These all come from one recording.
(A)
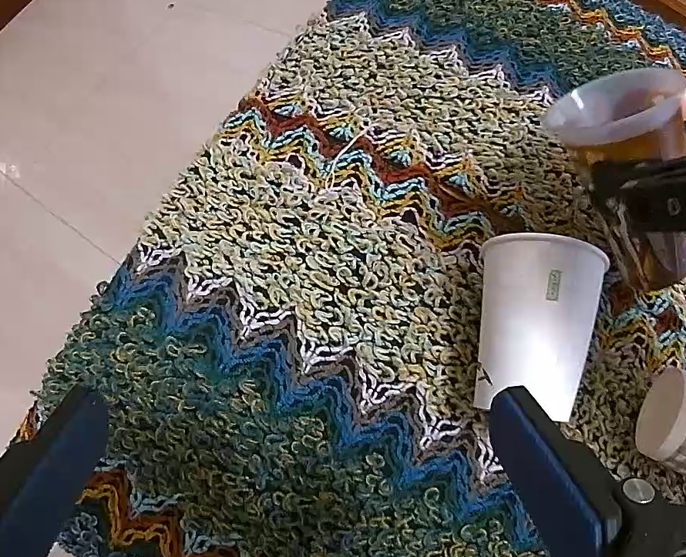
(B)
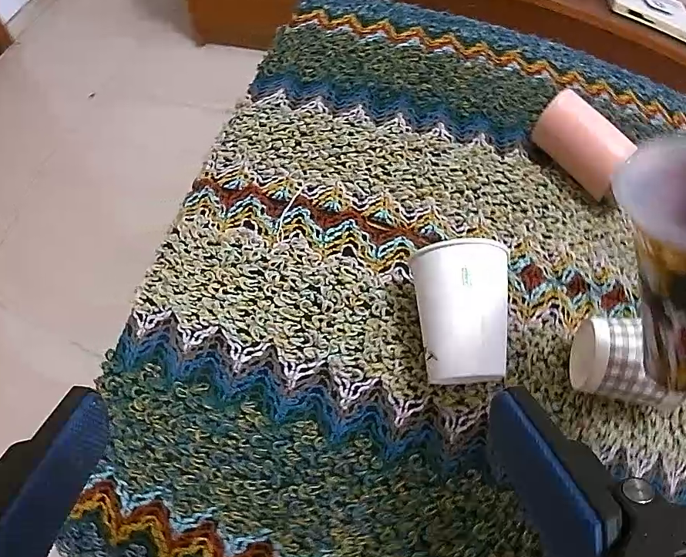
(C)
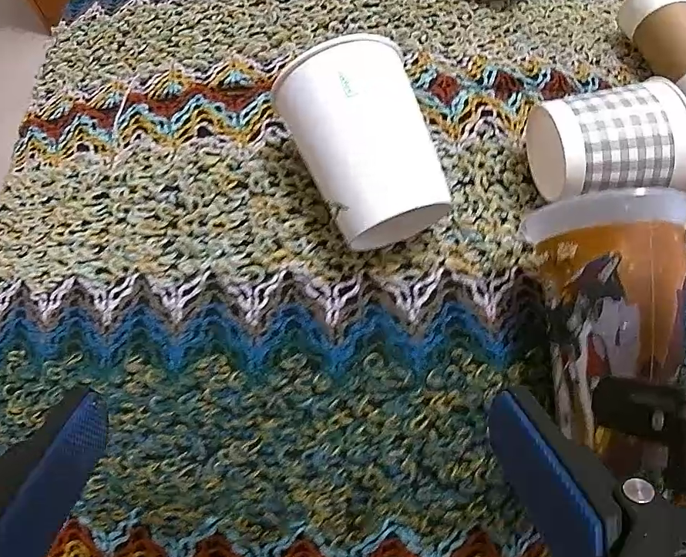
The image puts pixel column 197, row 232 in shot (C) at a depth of 9.6 inches.
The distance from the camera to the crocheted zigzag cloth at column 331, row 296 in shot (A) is 10.9 inches.
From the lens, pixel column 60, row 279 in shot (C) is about 9.4 inches away.
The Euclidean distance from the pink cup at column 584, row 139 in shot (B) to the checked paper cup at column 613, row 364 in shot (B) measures 7.8 inches.
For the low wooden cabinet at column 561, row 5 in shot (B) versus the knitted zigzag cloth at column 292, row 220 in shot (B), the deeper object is the low wooden cabinet.
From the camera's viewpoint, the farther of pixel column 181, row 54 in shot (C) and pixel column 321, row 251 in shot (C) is pixel column 181, row 54 in shot (C).
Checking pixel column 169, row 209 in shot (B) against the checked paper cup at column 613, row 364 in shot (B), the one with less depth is the checked paper cup at column 613, row 364 in shot (B).
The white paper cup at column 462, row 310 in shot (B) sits 11.4 inches from the camera.
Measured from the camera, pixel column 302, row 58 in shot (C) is 7.8 inches away.
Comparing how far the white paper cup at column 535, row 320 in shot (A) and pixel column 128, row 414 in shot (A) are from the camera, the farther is pixel column 128, row 414 in shot (A).
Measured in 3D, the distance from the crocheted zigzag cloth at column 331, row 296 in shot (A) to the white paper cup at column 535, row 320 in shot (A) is 4.7 inches.
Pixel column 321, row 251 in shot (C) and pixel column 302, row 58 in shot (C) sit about 3.8 inches from each other.
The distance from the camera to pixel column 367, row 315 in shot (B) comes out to 13.8 inches.
